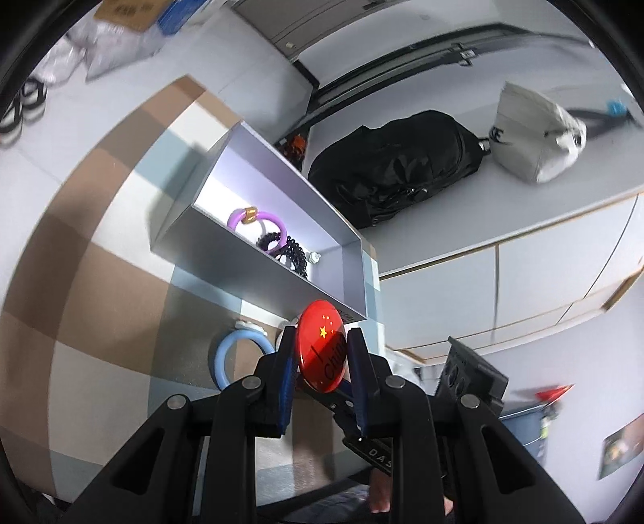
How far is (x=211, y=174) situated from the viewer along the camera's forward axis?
19.2cm

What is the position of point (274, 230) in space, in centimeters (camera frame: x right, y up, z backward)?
(-4.8, 4.5, -24.9)

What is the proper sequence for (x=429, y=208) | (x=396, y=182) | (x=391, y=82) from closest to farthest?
(x=396, y=182) → (x=429, y=208) → (x=391, y=82)

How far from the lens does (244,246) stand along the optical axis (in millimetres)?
132

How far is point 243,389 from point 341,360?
0.178ft

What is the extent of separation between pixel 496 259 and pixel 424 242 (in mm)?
198

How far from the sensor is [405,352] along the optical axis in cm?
134.1

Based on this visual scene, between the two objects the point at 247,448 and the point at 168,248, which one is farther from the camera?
the point at 168,248

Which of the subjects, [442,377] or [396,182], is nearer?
[442,377]

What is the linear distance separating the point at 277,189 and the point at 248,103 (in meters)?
1.139

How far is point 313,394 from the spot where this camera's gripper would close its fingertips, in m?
0.082

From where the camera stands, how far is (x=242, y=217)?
0.668ft

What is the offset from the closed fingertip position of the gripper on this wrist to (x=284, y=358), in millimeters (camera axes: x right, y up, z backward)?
(-14, 2, 38)

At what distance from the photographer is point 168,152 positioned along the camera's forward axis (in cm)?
15.8

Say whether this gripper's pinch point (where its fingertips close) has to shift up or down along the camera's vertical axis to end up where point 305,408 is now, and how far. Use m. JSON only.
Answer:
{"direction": "down", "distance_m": 0.090}

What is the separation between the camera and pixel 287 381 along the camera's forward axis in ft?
0.276

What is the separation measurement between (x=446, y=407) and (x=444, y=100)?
108.2 centimetres

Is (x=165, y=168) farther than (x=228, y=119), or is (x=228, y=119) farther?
(x=228, y=119)

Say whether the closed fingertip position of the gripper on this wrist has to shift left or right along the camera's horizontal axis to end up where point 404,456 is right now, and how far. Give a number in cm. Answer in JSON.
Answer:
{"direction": "right", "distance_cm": 2.1}

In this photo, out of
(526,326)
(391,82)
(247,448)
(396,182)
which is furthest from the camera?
(526,326)

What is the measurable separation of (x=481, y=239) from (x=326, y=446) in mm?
482

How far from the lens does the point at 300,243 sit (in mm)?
277

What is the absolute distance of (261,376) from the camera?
8.6 cm

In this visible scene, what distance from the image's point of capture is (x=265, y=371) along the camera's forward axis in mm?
89

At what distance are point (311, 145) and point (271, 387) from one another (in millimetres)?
1301

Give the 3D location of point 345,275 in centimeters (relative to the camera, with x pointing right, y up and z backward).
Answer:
(2.6, 0.0, -26.3)

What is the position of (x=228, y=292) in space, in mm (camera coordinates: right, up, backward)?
(-71, -14, -183)
